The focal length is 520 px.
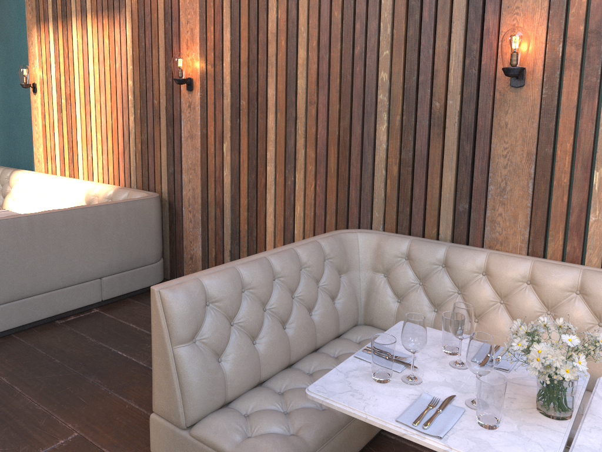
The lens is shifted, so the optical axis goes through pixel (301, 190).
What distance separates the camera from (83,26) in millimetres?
5422

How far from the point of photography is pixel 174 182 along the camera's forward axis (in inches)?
190

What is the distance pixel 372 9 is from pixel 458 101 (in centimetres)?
85

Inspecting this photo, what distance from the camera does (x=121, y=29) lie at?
5.03 meters

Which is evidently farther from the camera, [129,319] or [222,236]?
[222,236]

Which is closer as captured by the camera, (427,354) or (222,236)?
(427,354)

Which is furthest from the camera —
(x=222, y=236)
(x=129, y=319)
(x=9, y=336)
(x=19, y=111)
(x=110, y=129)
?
(x=19, y=111)

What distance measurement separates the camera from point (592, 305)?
2600mm

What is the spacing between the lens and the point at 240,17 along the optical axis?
410cm

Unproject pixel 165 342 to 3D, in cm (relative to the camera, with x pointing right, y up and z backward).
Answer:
(-59, -66, -226)

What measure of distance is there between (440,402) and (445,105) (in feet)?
6.44

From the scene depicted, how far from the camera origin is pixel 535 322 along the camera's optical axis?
275 centimetres

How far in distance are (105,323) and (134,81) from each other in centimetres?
231

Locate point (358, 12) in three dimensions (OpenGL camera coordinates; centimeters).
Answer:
(38, 119, -347)

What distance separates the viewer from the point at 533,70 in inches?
113

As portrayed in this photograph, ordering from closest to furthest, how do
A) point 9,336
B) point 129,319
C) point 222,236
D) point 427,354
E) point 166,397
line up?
point 427,354
point 166,397
point 9,336
point 129,319
point 222,236

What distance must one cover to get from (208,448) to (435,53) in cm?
248

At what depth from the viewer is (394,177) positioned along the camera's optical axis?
344 cm

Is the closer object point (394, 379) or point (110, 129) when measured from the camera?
point (394, 379)

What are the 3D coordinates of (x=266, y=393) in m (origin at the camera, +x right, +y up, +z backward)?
(-0.17, -0.95, -2.45)

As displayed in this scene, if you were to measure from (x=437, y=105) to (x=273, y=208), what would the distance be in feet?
5.07

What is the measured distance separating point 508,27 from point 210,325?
7.45 feet

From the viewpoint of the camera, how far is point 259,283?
2651mm
